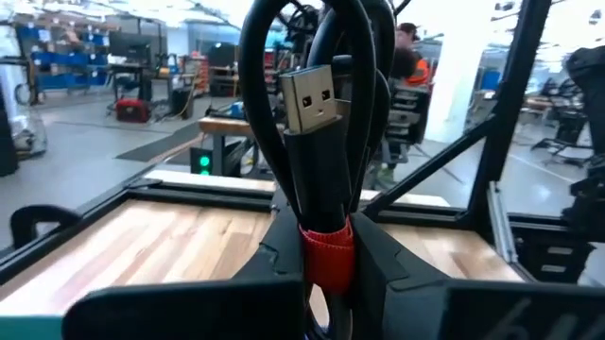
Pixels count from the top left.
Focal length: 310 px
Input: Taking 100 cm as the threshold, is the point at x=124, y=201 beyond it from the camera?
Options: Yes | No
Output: No
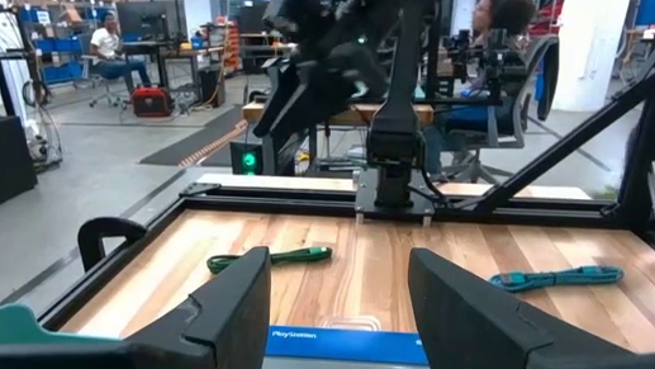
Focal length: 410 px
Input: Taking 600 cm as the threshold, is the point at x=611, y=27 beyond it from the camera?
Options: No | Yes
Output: No
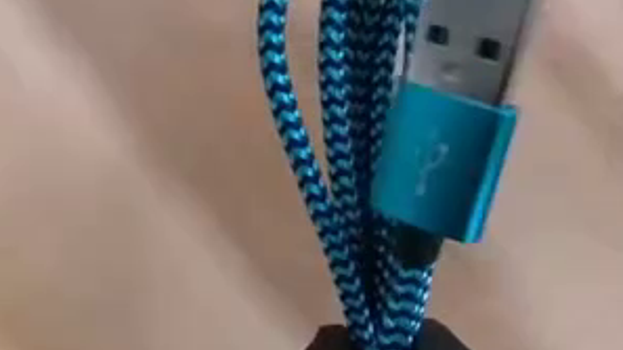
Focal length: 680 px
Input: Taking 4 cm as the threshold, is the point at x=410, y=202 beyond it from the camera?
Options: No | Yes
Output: Yes
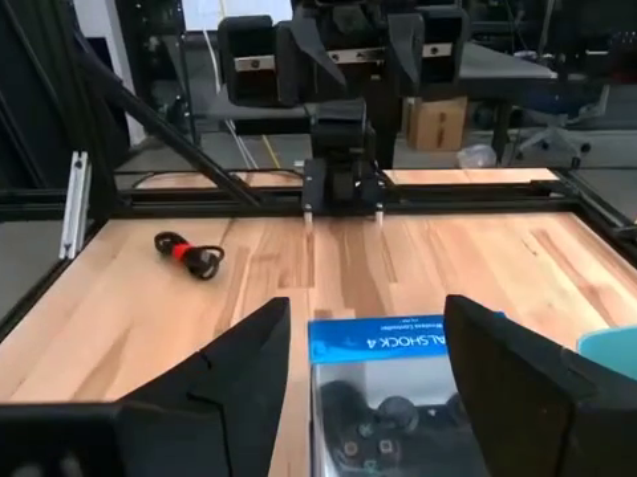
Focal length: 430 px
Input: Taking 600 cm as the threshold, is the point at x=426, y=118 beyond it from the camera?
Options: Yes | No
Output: No
